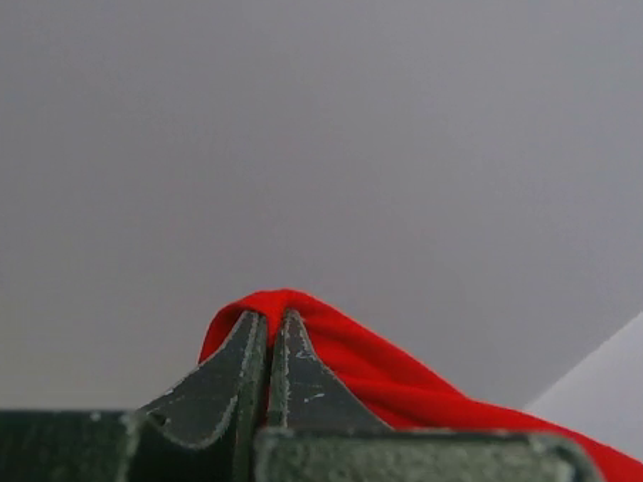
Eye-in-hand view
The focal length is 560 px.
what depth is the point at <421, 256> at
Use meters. Roughly 0.613m from the viewpoint.
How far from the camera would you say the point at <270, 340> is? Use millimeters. Its depth is about 121mm.
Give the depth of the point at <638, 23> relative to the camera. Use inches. About 19.9in from the camera.
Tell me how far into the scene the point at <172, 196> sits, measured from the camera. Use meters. Somewhere near 0.461m.
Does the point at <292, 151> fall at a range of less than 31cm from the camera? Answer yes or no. no
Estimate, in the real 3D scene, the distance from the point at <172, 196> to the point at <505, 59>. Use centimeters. Best guess: 30.7cm.
